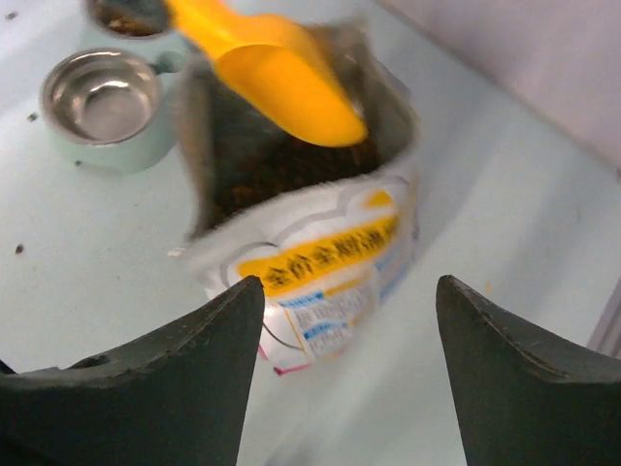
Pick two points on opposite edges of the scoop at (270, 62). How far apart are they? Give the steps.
True size ≈ 5.7 cm
Edges: (243, 97), (299, 26)
Apparent size = √((299 - 243)² + (97 - 26)²) = 90 px
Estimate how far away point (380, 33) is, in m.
0.663
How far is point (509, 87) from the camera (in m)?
0.669
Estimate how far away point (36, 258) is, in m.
0.490
